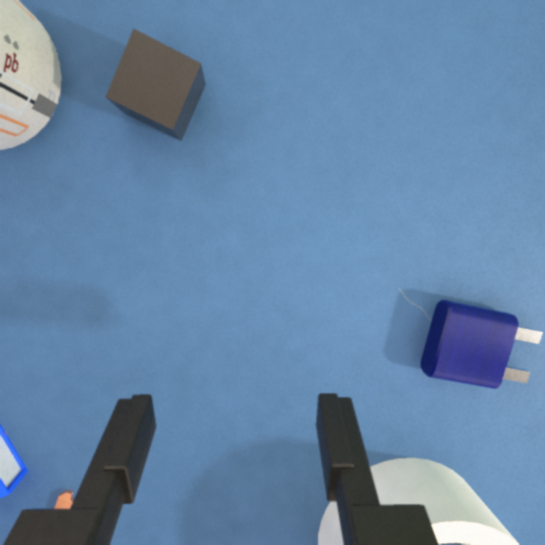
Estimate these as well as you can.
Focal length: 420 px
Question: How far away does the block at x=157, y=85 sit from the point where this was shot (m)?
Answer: Its depth is about 0.164 m.

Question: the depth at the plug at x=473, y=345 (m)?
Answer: I'd estimate 0.207 m.

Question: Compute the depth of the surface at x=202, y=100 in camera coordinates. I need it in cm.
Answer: The surface at x=202, y=100 sits about 19.3 cm away.

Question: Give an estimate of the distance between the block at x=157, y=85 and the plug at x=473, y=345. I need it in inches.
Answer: I get 7.4 in.

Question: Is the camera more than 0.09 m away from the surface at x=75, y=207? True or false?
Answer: true

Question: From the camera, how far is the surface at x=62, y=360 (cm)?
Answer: 20.5 cm from the camera.

